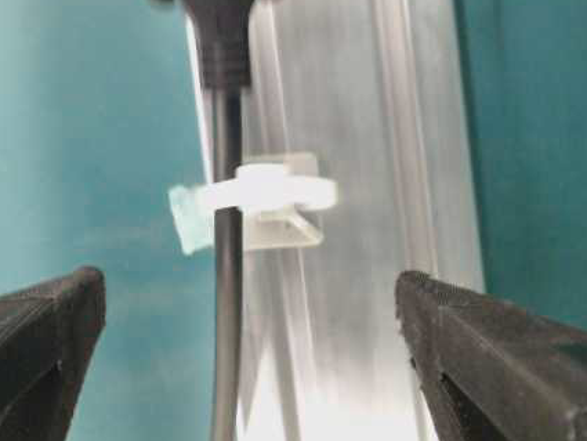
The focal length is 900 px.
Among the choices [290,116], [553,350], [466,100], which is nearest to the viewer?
[553,350]

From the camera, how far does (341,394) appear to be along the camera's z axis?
216mm

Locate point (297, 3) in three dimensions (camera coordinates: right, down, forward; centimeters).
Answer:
(0.1, -4.9, 20.7)

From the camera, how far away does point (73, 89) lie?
228 millimetres

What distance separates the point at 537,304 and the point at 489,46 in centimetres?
6.8

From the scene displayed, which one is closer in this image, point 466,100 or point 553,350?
point 553,350

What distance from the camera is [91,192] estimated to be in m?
0.229

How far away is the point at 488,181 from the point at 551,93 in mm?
28

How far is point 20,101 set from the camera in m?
0.227

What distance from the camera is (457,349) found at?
119 millimetres

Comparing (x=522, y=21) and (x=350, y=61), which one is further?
(x=522, y=21)

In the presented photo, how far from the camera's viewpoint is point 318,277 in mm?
210

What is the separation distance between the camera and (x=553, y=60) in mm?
233

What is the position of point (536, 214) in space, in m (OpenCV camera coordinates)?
(0.063, -0.001, 0.233)

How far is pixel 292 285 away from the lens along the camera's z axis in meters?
0.211

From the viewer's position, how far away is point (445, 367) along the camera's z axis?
0.416ft

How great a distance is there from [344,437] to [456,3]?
0.370ft

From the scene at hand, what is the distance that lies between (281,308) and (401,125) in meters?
0.051

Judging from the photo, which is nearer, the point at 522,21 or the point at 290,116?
the point at 290,116

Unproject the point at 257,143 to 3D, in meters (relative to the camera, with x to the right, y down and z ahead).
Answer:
(-0.008, -0.018, 0.206)

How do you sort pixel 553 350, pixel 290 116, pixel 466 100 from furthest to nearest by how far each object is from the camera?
pixel 466 100 > pixel 290 116 > pixel 553 350

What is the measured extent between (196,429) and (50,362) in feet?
0.375

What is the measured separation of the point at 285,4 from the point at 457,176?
0.184 ft
